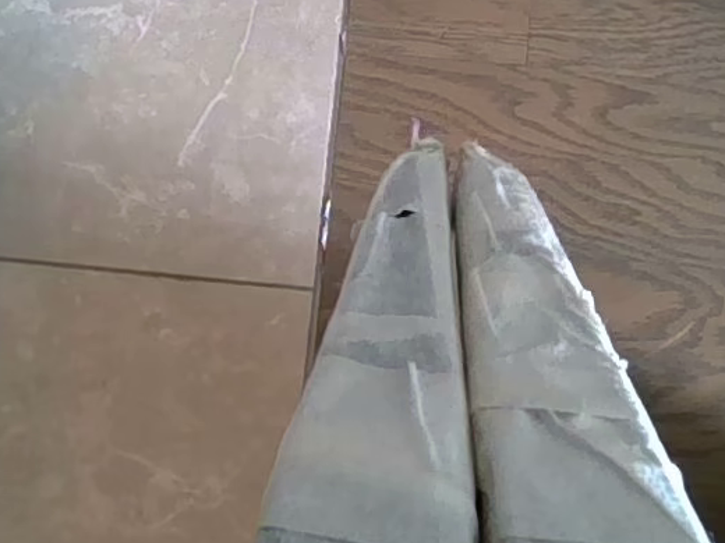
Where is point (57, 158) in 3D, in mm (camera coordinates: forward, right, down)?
(604, -207, -77)

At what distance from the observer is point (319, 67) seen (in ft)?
2.012

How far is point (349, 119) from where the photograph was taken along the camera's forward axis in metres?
0.613

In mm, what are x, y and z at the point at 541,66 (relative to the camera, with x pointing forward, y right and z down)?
(613, 125, -143)

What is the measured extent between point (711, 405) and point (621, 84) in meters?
0.226

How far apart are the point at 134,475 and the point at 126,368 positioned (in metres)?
0.069

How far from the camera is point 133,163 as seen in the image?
605mm

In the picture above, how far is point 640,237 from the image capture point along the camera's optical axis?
60.6cm

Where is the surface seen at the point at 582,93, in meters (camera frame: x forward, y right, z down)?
(0.611, 0.152, -0.123)

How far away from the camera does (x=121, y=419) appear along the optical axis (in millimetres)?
590

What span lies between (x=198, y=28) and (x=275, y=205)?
0.446ft

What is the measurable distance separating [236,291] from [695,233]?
313 millimetres

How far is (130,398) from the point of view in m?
0.592

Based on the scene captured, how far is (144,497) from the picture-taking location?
1.921 feet

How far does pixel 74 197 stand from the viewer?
602 millimetres

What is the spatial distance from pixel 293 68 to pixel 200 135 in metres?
0.079

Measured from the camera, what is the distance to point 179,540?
0.583 m

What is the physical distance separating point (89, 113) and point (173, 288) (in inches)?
5.30
